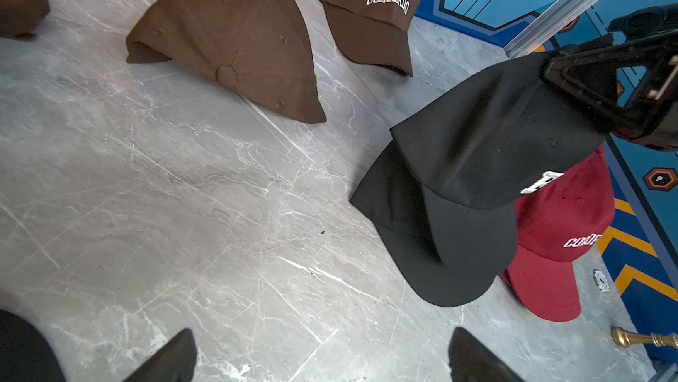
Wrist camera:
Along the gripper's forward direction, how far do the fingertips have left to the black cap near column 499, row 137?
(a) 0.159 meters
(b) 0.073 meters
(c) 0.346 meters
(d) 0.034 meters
a
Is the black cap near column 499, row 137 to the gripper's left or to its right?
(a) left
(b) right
b
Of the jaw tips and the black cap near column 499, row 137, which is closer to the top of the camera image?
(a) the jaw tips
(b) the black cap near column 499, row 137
b
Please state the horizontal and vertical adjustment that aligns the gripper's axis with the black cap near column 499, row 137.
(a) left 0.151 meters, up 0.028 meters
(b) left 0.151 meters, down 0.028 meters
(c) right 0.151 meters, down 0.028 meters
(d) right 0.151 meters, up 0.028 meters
d
